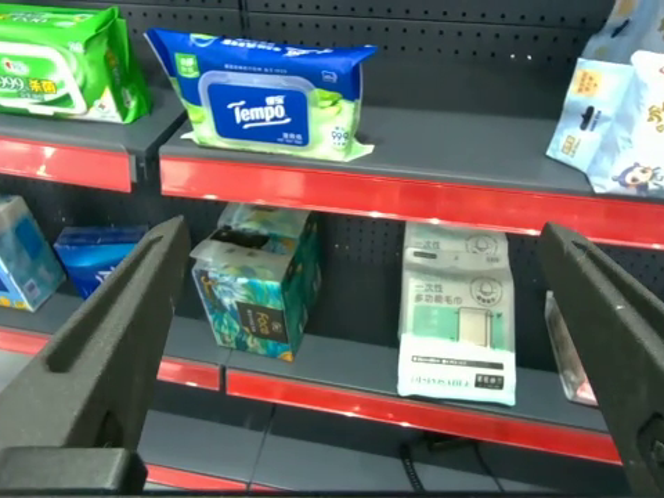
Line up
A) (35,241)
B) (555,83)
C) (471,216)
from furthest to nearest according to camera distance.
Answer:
(35,241), (555,83), (471,216)

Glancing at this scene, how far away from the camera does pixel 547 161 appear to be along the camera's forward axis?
1.461 ft

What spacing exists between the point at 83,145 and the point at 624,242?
1.754 ft

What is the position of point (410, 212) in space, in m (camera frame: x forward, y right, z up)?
(0.431, 0.076, 0.034)

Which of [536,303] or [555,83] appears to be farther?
[536,303]

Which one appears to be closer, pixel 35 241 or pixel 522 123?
pixel 522 123

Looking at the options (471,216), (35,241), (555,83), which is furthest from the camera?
(35,241)

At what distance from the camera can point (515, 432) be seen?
2.165ft

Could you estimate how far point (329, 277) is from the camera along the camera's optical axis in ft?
2.818

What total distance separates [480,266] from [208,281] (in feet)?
1.385

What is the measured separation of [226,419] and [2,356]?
0.630m

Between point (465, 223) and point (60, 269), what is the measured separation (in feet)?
2.419

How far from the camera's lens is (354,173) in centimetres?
43.4

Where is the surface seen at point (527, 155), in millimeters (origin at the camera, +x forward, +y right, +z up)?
(451, 196, 93)

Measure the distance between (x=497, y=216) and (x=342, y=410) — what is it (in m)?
0.404

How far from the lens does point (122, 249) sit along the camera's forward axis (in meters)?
0.718

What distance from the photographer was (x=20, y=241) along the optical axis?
74.3 cm

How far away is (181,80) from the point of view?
42.4 centimetres

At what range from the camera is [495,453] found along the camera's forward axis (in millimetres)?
973

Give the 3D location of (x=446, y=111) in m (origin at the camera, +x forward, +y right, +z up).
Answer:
(0.527, 0.134, 0.159)

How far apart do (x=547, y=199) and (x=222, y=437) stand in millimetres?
839

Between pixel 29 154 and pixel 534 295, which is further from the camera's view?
pixel 534 295

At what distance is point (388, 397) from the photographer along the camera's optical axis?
672 millimetres
